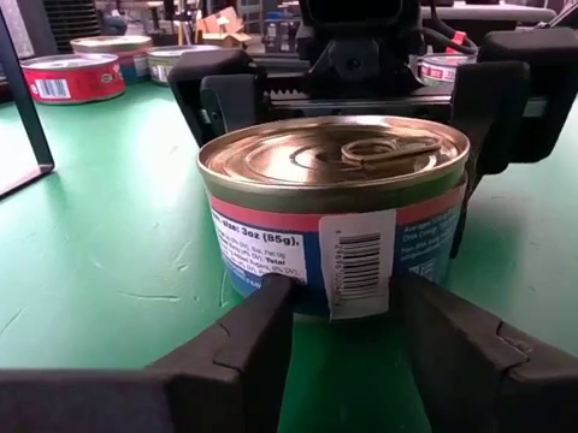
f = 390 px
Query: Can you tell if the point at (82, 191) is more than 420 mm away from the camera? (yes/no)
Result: no
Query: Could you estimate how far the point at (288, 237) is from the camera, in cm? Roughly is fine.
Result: 10 cm
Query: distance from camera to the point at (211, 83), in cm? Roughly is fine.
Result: 17 cm
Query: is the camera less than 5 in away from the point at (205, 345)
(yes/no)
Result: yes
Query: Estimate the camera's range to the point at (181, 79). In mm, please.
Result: 179 mm
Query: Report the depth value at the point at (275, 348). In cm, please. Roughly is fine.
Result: 8 cm
